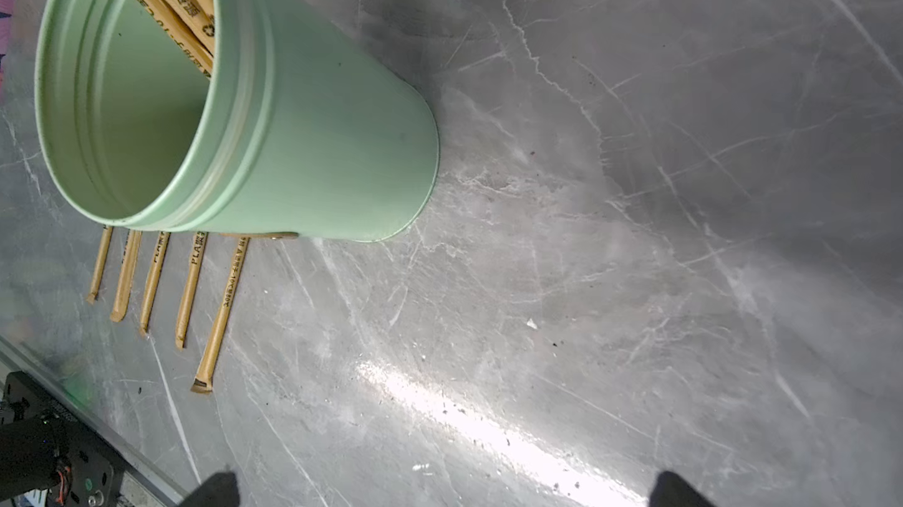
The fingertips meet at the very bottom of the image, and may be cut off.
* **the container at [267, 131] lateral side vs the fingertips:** Left.
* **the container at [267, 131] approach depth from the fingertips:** 3.2 in.
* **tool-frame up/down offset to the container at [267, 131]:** Up 2.4 in.
